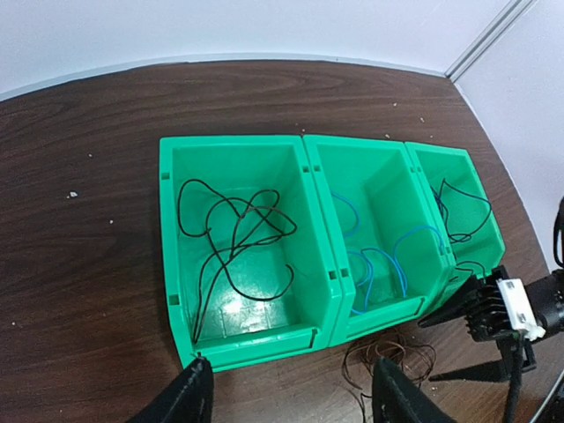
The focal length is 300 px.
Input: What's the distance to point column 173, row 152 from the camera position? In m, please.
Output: 0.215 m
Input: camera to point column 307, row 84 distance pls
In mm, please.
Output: 403 mm
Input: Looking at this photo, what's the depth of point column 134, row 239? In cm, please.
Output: 25.3 cm
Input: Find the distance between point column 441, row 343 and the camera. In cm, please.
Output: 31.1 cm
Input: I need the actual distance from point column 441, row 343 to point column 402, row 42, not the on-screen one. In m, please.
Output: 0.530 m
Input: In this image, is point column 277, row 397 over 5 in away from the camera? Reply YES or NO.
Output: YES
